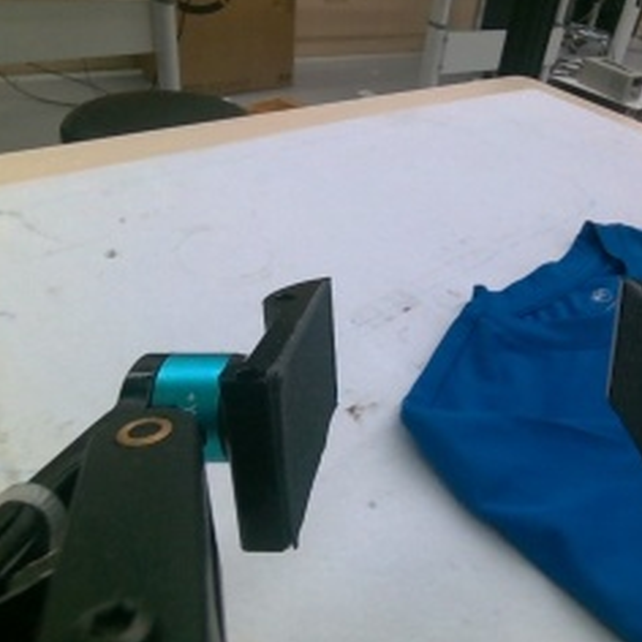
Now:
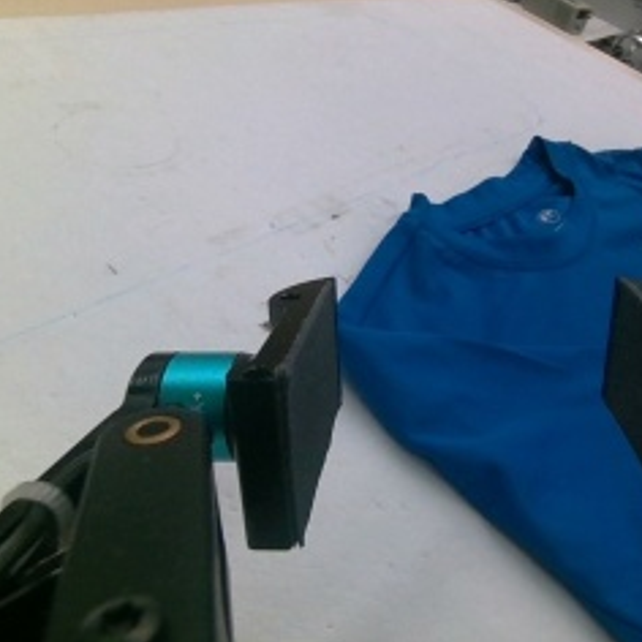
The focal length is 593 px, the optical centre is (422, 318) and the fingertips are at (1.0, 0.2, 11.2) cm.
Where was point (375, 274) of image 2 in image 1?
[443, 359]
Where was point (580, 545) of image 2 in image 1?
[639, 605]
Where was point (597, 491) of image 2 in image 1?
out of view
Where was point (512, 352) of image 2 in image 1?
[570, 426]
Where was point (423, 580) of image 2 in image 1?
[493, 635]
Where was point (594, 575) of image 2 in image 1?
out of view
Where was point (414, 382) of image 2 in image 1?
[481, 457]
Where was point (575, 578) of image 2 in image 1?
[635, 636]
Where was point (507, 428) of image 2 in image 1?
[566, 497]
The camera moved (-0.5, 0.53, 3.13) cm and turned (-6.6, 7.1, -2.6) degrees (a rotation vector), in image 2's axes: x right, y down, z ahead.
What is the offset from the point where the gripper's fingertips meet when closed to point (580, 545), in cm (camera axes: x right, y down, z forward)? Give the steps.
Match in image 1: (639, 605)
Lens distortion: small
Without the rotation = (639, 605) rotated by (6.6, -7.1, 2.6) degrees = (540, 524)
Disparity in x = 540 − 580 = -40 px
Pixels from centre = 540 − 422 = 118 px
Depth = (focal length × move right − pixels from centre × move ahead) / disparity = (593 × (-0.5) − 118 × 3.13) / (-40) = (-296.5 − 369.34) / (-40) = -665.84 / (-40) = 16.6 cm
Right of the camera = (x − centre x) × depth / focal length = (580 − 422) × 16.6 / 593 = 4.4 cm
Down from the camera = (y − centre y) × depth / focal length = (545 − 318) × 16.6 / 593 = 6.4 cm
Offset = (right, down, depth) − fingertips = (4.4, 6.4, 16.6) − (1.0, 0.2, 11.2) = (3.4, 6.2, 5.4) cm
Between the fingers? no
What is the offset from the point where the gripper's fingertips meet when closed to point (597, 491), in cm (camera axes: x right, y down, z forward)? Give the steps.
Match in image 1: out of view, so can't triangulate
Depth by eye ≈ 18.8 cm
Right of the camera = (x − centre x) × depth / focal length = (597 − 422) × 18.8 / 593 = 5.5 cm
Down from the camera = (y − centre y) × depth / focal length = (491 − 318) × 18.8 / 593 = 5.5 cm
Offset = (right, down, depth) − fingertips = (5.5, 5.5, 18.8) − (1.0, 0.2, 11.2) = (4.5, 5.3, 7.6) cm
Between the fingers? no
